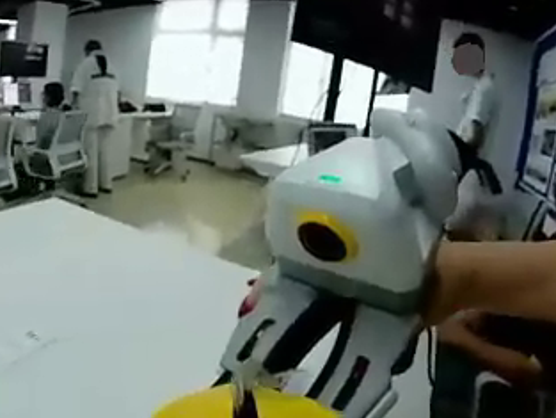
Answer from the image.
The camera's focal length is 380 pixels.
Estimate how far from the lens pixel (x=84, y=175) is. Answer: 3.50 m
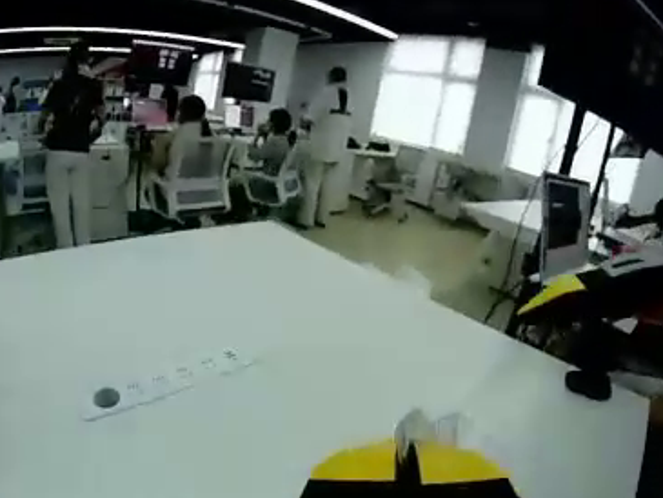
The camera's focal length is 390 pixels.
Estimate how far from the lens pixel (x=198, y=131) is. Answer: 2.55 m
